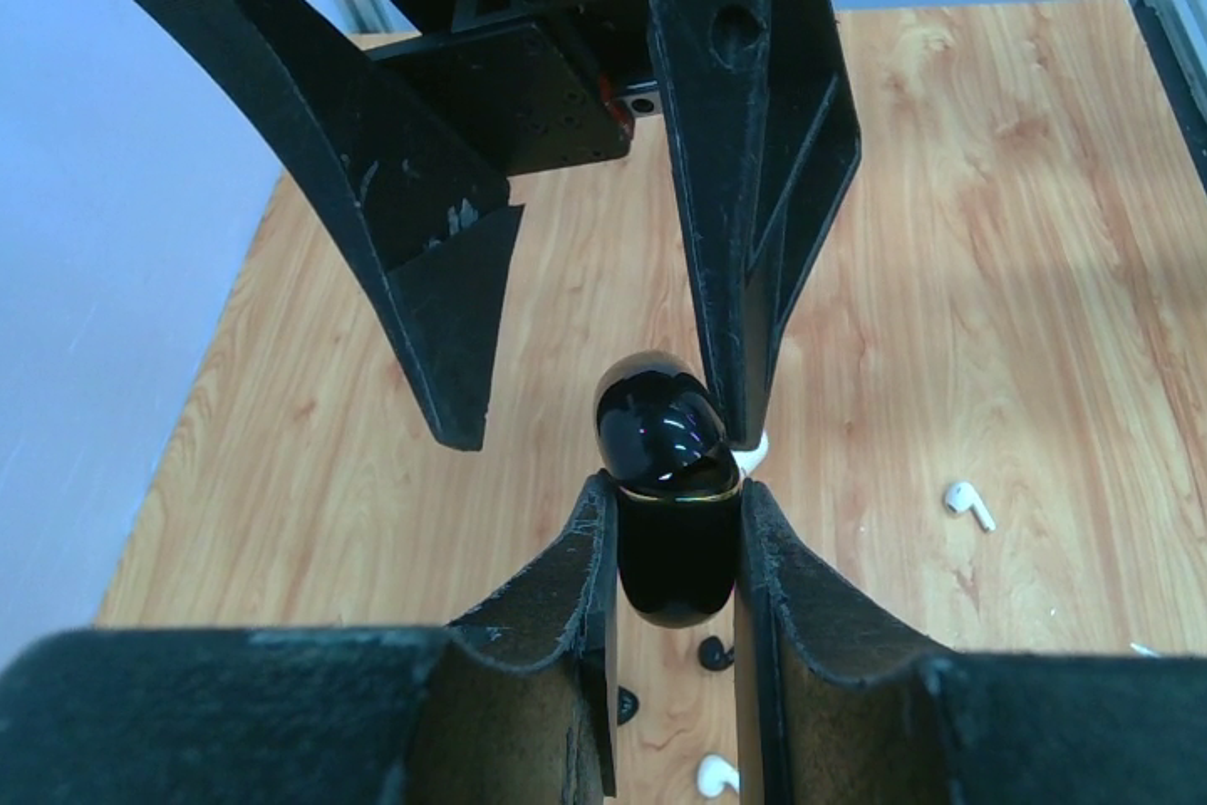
is the glossy black charging case thinner than 4.1 cm across
Return JSON.
=> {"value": true}
Please tell me how long the glossy black charging case is. Report lengths in cm. Return JSON.
=> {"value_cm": 4.8}
Checking: how far is the glossy black charging case from my camera right now in cm? Return JSON.
=> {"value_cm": 12.1}
